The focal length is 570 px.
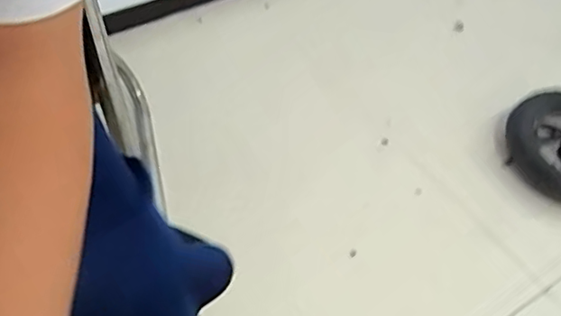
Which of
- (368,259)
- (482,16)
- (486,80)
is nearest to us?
(368,259)

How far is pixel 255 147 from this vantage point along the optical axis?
3.990 feet

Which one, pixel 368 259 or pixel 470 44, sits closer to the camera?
pixel 368 259

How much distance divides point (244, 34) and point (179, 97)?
0.199m

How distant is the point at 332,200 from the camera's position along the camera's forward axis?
3.674ft

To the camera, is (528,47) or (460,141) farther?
(528,47)

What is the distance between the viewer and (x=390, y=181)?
104.8 centimetres

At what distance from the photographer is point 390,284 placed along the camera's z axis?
1.035 meters

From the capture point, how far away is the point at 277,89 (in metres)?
1.209

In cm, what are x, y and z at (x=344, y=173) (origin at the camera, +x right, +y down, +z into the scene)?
(12.7, 3.1, 110.9)

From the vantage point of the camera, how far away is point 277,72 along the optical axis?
1.216 meters

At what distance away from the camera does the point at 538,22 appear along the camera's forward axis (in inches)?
50.67

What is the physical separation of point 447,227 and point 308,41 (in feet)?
1.736

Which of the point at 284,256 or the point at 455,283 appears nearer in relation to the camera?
the point at 455,283

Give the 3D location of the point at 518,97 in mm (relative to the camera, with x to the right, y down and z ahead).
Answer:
(485, -123, 1136)

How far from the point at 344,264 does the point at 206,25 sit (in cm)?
60.2

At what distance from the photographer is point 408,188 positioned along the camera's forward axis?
3.362 feet

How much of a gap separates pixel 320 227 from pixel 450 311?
297 millimetres

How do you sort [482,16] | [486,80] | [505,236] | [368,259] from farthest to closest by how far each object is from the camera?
[482,16] > [486,80] > [368,259] > [505,236]

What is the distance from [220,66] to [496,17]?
2.147 feet

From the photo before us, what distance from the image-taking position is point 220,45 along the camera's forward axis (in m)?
1.264

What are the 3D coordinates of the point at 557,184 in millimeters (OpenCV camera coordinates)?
(490, 47, 977)

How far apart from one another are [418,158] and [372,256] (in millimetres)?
203
